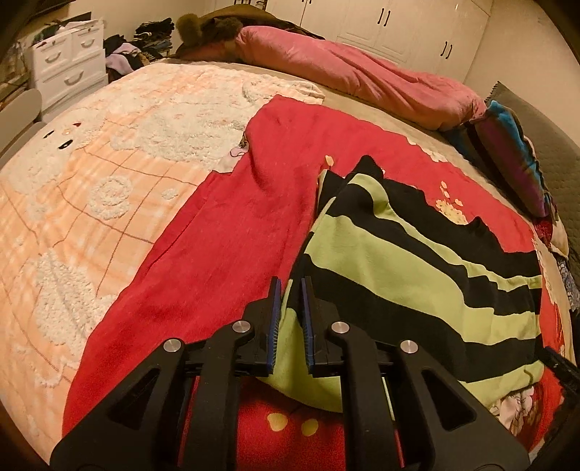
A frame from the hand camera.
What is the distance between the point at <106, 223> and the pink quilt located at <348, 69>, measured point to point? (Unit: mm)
About 728 mm.
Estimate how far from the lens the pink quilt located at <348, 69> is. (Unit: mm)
Around 550 mm.
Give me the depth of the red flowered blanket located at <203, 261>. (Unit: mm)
Estimated at 160 mm.
